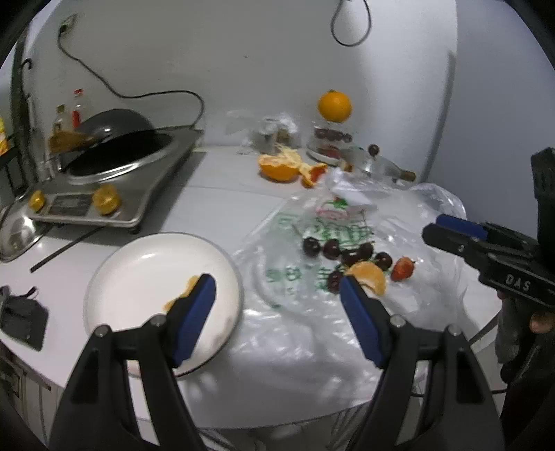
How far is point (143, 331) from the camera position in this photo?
64 mm

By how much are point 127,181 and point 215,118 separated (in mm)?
424

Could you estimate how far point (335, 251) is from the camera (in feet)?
0.928

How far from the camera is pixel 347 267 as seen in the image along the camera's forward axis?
0.911ft

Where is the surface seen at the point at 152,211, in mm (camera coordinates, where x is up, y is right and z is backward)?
(23, -226, -342)

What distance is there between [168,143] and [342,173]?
0.340 meters

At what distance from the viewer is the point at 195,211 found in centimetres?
35.3

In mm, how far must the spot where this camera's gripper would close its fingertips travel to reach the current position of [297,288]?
127

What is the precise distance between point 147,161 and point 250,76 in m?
0.424

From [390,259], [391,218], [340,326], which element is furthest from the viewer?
[391,218]

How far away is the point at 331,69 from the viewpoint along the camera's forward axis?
1.760 feet

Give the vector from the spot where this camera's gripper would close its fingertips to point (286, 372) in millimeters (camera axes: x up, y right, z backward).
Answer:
(-104, 10, -34)

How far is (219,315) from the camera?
0.195 m

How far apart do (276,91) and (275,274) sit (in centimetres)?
56.5

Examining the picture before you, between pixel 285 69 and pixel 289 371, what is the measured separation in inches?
27.98

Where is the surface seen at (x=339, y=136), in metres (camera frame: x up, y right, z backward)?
(0.248, 0.177, -0.548)

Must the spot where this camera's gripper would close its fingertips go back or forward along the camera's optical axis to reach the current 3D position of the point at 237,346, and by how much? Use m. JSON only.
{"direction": "forward", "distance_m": 0.050}

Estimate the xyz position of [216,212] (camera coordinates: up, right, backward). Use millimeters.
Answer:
(20, -103, -355)

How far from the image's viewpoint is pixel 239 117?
60.3 centimetres

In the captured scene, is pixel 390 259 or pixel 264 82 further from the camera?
pixel 264 82

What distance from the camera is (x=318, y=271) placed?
274mm

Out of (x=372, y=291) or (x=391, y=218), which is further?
(x=391, y=218)

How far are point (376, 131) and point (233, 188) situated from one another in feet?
1.976

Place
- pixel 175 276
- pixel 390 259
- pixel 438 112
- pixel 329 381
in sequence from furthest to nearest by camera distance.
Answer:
pixel 438 112, pixel 390 259, pixel 175 276, pixel 329 381

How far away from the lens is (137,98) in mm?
481

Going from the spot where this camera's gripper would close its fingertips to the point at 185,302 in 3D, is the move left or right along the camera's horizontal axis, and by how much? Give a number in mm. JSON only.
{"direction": "left", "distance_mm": 41}

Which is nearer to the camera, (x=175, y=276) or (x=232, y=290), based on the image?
(x=232, y=290)
